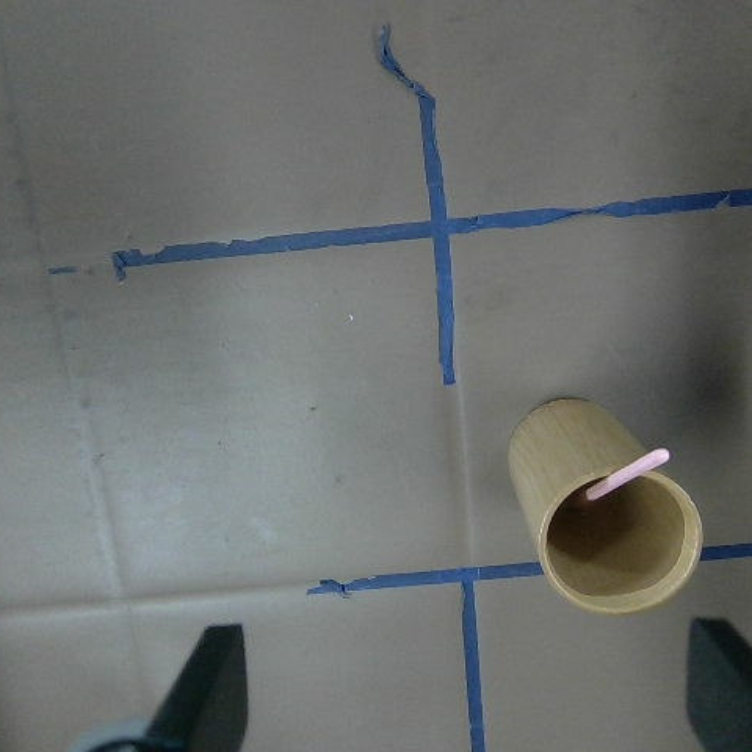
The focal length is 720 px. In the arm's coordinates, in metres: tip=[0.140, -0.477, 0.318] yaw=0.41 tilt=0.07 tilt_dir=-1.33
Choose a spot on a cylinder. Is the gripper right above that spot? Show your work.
Cylinder: at (608, 531)
Where the gripper would land: (434, 386)
Error right in the picture ≈ 0.105 m
Error up in the picture ≈ -0.085 m
Picture right, in the arm's axes = (cos(yaw), sin(yaw)) = (cos(0.41), sin(0.41)) = (0.917, 0.399)
Picture up, in the arm's axes = (-sin(yaw), cos(yaw)) = (-0.399, 0.917)
Move = error right * picture right + error up * picture up = 0.105 * (0.917, 0.399) + (-0.085) * (-0.399, 0.917) = (0.130, -0.036) m
Goal = tip + move = (0.140, -0.477) + (0.130, -0.036) = (0.270, -0.513) m
Distance to move = sqrt(0.130^2 + (-0.036)^2) = 0.135 m
Lined up (within 0.02 m)? 0.135 >= 0.02, so no
